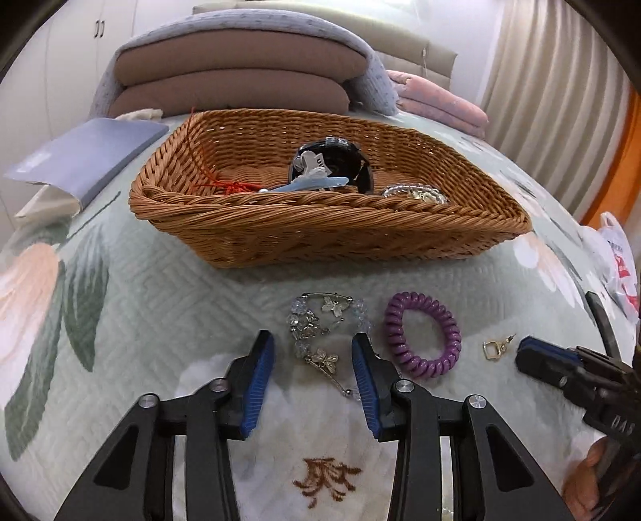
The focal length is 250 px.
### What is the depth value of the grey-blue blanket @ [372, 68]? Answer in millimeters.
481 millimeters.

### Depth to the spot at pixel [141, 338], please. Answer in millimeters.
107 millimeters.

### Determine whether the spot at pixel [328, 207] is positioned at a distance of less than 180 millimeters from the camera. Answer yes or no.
Yes.

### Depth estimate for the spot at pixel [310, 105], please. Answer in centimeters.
50.2 centimeters.

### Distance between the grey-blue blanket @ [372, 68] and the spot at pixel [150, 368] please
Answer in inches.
29.6 inches.

